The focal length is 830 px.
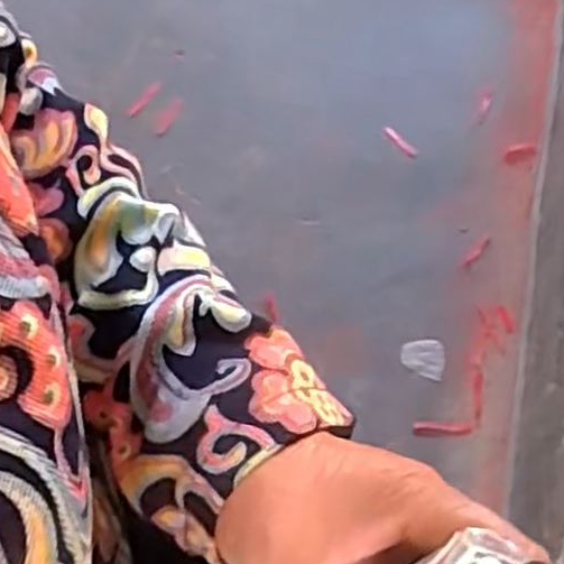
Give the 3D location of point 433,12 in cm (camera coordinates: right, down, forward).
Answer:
(20.4, -36.2, 108.8)

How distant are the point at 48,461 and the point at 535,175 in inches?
33.55

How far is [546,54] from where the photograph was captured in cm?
101.8

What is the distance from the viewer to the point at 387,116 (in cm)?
104.8

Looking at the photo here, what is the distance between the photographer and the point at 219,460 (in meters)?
0.284

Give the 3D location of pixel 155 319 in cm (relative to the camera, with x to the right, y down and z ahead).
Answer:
(-4.5, 1.3, 30.5)

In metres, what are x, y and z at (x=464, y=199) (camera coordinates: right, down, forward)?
(0.216, -0.098, 0.973)

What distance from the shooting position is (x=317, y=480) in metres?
0.272

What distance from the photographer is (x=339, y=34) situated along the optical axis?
110.8 centimetres

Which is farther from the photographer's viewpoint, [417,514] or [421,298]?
[421,298]

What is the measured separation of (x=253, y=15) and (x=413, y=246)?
43.1 centimetres

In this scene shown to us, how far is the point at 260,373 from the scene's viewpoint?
30.3cm

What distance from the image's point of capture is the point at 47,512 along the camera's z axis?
0.217m

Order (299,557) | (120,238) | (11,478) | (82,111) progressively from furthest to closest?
(82,111)
(120,238)
(299,557)
(11,478)

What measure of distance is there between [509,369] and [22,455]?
2.486 feet

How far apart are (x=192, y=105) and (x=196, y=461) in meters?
0.821

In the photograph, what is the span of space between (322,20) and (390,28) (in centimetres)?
10.0

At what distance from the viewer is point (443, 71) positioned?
1.056 m

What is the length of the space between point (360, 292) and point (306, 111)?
273 mm

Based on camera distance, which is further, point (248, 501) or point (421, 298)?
point (421, 298)

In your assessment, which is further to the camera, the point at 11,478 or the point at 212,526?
the point at 212,526

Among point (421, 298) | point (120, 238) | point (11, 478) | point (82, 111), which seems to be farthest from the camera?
point (421, 298)

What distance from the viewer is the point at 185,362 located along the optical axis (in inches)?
12.09
